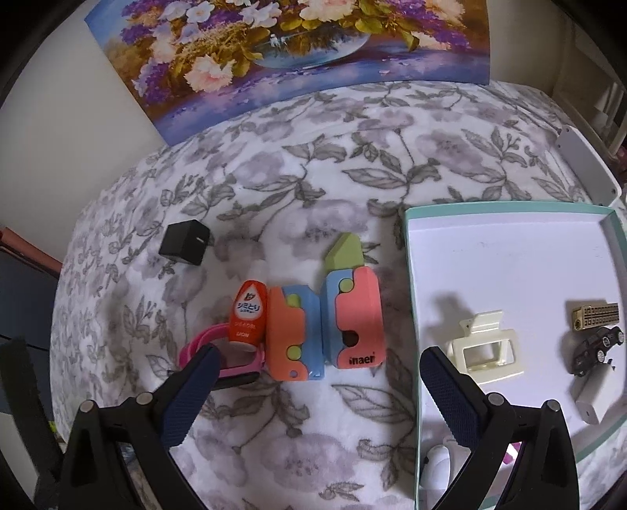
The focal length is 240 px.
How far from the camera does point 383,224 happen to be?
194 millimetres

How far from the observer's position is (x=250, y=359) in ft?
0.613

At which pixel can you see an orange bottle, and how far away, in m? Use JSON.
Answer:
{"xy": [249, 314], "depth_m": 0.171}

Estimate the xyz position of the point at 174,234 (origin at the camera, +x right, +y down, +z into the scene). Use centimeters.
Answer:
(-15.2, -4.5, 22.2)

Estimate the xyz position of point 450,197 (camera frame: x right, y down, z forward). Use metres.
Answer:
(0.120, -0.072, 0.187)

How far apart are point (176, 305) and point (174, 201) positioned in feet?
0.517

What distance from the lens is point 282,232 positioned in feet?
0.709

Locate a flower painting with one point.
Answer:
(282, 47)

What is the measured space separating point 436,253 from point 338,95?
0.883 feet

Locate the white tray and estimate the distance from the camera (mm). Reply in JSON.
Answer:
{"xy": [510, 251], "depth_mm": 156}

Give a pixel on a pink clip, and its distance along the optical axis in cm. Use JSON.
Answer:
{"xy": [245, 370], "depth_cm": 15.4}

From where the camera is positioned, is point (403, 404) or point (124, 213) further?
point (124, 213)

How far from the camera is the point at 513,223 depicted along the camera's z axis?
16.0 cm

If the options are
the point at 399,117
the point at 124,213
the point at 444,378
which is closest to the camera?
the point at 444,378

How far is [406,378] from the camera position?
154 millimetres

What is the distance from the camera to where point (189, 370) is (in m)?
0.083

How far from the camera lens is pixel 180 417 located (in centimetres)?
6.7

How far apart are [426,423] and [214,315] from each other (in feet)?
0.656

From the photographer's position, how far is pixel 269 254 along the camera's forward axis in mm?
213

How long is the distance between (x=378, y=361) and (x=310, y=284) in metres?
0.082

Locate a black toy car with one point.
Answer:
(596, 347)

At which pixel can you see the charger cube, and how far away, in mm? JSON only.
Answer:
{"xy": [184, 243], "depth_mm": 211}

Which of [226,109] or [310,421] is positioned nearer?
[310,421]
